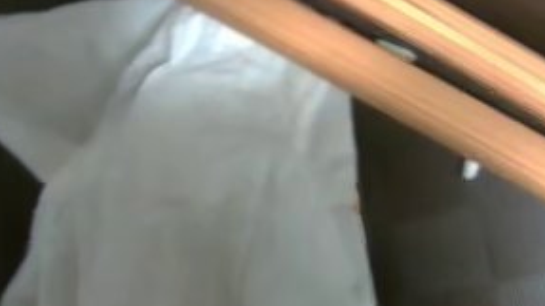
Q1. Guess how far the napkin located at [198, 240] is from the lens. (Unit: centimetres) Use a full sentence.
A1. The camera sees the napkin located at [198, 240] at a depth of 8.7 cm.

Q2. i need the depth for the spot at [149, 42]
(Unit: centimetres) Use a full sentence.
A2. The distance from the camera to the spot at [149, 42] is 9.0 cm.

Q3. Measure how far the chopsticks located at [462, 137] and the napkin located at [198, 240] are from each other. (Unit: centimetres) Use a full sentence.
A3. The chopsticks located at [462, 137] and the napkin located at [198, 240] sit about 3.9 cm from each other.

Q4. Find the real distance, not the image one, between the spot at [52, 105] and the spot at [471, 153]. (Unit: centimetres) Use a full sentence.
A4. The direct distance between the spot at [52, 105] and the spot at [471, 153] works out to 6.0 cm.

